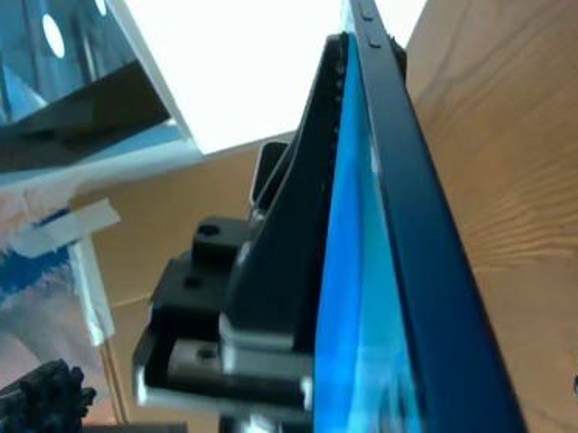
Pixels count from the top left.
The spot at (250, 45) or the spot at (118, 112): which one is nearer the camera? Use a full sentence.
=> Of the spot at (118, 112) and the spot at (250, 45), the one nearer the lens is the spot at (250, 45).
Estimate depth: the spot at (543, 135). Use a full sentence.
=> The spot at (543, 135) has a depth from the camera of 46.6 cm.
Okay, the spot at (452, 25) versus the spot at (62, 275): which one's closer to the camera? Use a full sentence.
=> Depth-wise, of the spot at (452, 25) and the spot at (62, 275), the nearer is the spot at (452, 25).
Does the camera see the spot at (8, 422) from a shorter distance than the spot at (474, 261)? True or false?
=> True.
